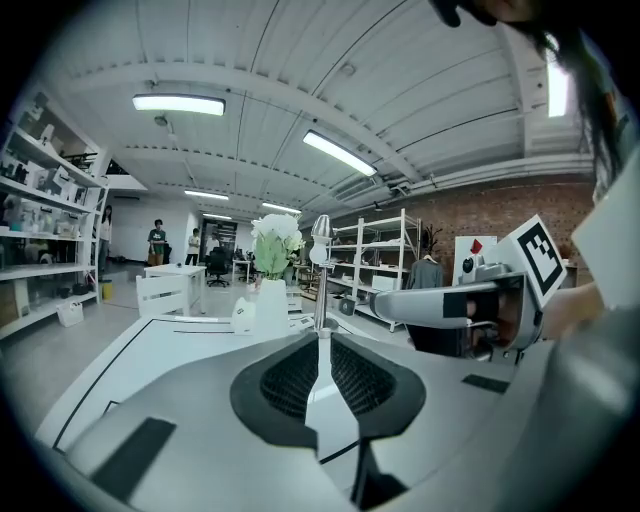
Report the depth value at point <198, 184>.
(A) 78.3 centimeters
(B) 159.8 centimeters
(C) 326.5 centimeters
(C)
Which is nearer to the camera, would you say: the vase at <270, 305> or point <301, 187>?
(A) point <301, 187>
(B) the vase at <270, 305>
(B)
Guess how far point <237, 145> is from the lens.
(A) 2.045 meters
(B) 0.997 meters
(A)
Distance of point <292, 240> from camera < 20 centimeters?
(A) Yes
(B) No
(B)
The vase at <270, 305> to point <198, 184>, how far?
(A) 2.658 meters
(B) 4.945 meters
(B)
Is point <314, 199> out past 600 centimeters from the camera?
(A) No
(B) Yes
(A)
